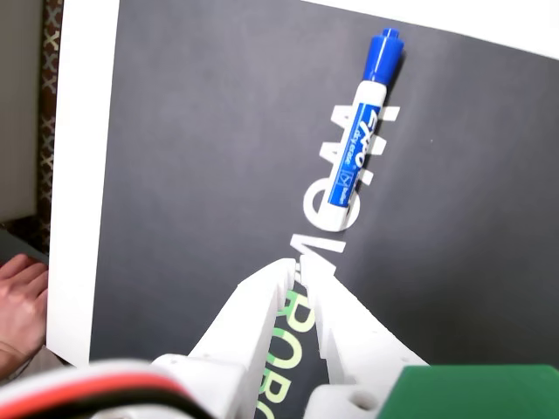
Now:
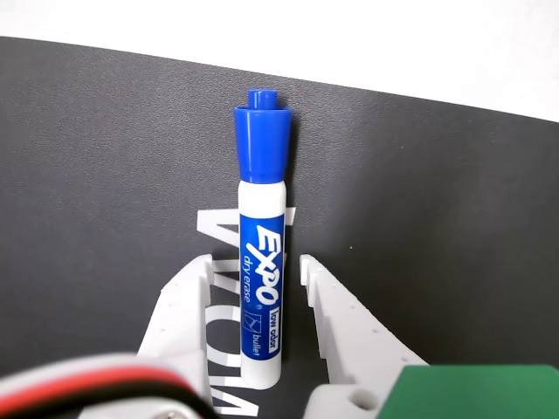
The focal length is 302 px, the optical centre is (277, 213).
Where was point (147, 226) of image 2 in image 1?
[291, 119]
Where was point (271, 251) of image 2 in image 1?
[372, 129]
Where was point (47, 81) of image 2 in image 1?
[261, 23]
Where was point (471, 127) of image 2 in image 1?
[514, 66]
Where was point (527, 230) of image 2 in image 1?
[549, 141]
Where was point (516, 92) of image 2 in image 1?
[543, 47]
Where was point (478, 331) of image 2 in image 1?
[509, 219]
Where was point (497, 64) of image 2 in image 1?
[532, 29]
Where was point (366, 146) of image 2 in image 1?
[446, 72]
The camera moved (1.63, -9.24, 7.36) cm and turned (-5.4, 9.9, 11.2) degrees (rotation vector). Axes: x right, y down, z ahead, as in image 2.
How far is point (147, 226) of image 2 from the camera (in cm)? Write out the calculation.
Same point in image 1: (291, 119)
Lens distortion: small
Without the rotation = (291, 119) rotated by (5.4, -9.9, -11.2) degrees = (216, 90)
Disparity in y = 90 - 226 = -136 px
Pixels from centre = 90 - 213 = -123 px
Depth = (focal length * move down - pixels from centre * move ahead) / disparity = (302 * (-9.24) - (-123) * 7.36) / (-136) = (-2790.48 - (-905.28)) / (-136) = -1885.2 / (-136) = 13.9 cm
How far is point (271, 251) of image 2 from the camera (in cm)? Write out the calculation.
Same point in image 1: (372, 129)
Lens distortion: small
Without the rotation = (372, 129) rotated by (5.4, -9.9, -11.2) degrees = (299, 89)
Disparity in y = 89 - 251 = -162 px
Pixels from centre = 89 - 213 = -124 px
Depth = (focal length * move down - pixels from centre * move ahead) / disparity = (302 * (-9.24) - (-124) * 7.36) / (-162) = (-2790.48 - (-912.64)) / (-162) = -1877.84 / (-162) = 11.6 cm
